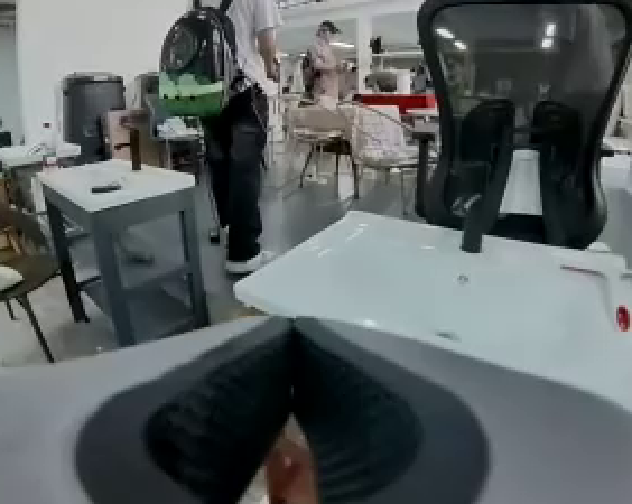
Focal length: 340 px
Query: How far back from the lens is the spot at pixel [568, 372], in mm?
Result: 371 millimetres.
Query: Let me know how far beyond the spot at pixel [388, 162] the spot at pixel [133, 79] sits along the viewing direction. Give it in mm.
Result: 1477 millimetres.
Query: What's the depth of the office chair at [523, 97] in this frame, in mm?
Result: 680 millimetres.
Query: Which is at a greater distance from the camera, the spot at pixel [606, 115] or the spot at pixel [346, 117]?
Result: The spot at pixel [346, 117].
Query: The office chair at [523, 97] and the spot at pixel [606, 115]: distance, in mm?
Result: 210 millimetres.
